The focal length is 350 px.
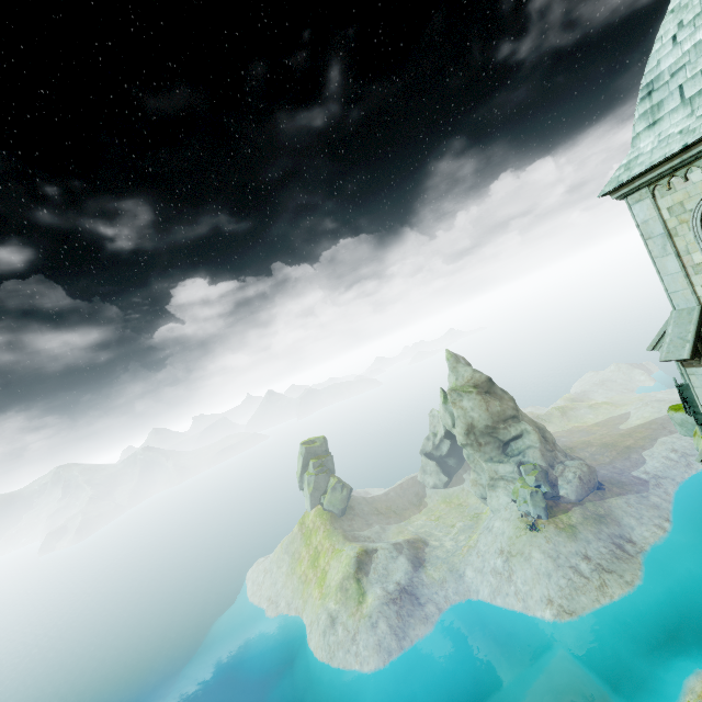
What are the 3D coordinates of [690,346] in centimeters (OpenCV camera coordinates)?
(1107, -16, 1145)

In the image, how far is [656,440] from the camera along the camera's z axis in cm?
6662

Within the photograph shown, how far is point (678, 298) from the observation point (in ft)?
40.2

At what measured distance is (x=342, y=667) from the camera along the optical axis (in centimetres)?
5044

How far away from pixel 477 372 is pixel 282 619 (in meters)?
60.3

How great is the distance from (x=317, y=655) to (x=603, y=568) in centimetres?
4343

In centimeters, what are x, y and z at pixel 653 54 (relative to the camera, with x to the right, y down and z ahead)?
(992, -974, 1152)

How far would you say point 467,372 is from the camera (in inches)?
2682

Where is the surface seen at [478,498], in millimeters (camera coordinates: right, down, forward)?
(24893, 28739, 68375)

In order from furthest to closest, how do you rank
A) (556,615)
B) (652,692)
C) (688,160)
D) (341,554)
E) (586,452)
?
(586,452), (341,554), (556,615), (652,692), (688,160)

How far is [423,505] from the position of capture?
261 feet

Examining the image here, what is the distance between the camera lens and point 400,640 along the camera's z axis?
4988 cm

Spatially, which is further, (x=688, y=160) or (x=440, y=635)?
(x=440, y=635)

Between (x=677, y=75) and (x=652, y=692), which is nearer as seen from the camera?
(x=677, y=75)

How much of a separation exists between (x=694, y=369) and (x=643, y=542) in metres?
54.4

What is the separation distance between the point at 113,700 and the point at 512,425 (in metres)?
99.9

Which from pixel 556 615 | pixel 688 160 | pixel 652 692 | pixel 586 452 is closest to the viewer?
pixel 688 160

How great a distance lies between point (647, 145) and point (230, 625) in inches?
3778

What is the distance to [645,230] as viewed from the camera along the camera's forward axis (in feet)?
40.5

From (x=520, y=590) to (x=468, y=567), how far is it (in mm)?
8620

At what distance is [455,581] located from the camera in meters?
55.3

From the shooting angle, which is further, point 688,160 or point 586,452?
point 586,452

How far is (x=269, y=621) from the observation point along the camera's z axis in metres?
67.8
